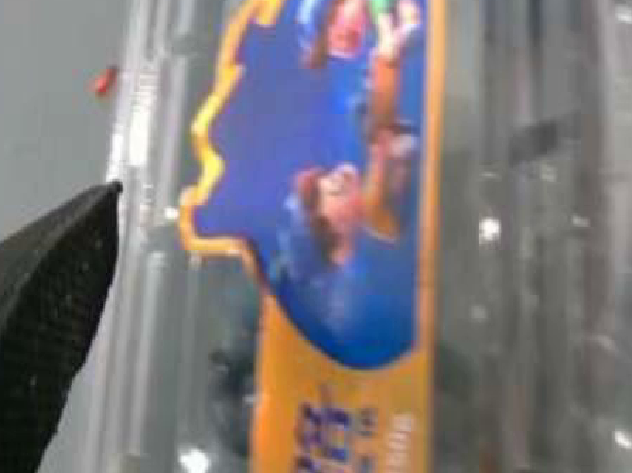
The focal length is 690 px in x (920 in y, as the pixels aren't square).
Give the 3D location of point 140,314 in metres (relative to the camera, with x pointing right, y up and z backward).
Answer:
(-0.046, -0.015, -0.182)

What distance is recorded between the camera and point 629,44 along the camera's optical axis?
13.4cm

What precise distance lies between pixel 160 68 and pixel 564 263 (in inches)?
4.84

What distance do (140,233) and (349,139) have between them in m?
0.081

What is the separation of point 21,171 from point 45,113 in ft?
0.052

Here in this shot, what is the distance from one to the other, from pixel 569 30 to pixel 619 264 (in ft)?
0.122

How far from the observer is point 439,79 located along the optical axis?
0.124 metres

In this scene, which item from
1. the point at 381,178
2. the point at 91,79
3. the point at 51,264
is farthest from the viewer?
the point at 91,79

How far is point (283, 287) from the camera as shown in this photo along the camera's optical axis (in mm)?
119

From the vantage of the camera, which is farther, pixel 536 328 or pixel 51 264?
pixel 536 328

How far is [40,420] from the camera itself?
0.298 ft

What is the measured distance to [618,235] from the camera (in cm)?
12.8

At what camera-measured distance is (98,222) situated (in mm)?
108

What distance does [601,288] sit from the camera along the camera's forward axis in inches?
5.01

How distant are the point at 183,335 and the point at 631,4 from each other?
0.385 ft

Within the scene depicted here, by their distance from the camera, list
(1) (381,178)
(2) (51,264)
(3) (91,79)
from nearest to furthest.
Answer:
(2) (51,264) → (1) (381,178) → (3) (91,79)

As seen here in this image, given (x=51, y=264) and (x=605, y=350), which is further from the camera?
(x=605, y=350)

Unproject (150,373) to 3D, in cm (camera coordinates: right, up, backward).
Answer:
(-4.1, -2.6, -17.6)

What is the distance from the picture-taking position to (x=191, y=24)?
0.197 m

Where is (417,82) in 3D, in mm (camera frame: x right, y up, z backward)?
(19, 21, -125)

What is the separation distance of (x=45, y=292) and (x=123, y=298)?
9.5 centimetres

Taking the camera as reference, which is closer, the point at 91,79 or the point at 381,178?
the point at 381,178

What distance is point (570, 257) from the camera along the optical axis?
0.129 metres
